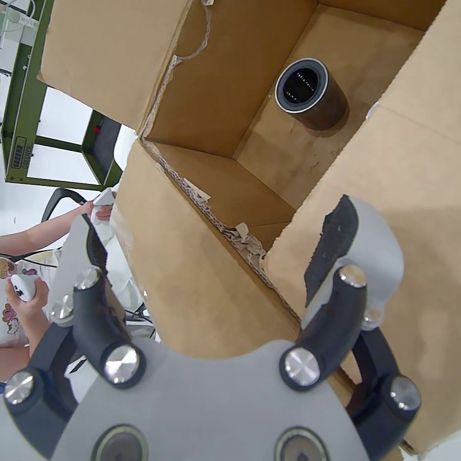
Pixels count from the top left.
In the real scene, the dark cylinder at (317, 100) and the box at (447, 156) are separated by 142 mm, point to point.
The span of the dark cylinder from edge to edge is 49 mm.
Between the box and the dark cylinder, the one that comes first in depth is the box.
